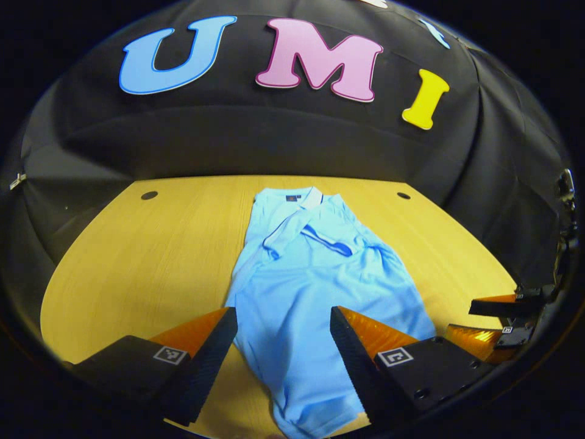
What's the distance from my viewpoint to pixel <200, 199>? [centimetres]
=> It's roughly 45 cm from the lens.
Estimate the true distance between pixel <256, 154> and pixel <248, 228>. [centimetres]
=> I get 29 cm.
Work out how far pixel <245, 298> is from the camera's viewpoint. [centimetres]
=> I'd say 23 cm.
